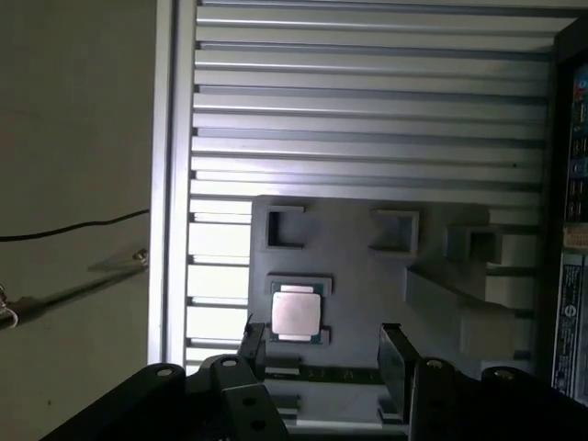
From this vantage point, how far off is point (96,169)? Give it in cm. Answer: around 117.8 cm
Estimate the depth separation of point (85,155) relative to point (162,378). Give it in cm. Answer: around 108.5 cm
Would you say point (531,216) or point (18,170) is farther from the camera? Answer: point (18,170)
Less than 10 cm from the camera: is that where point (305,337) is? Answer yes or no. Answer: no
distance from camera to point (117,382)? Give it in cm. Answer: around 120.9 cm
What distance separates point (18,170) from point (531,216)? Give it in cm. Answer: around 142.1 cm
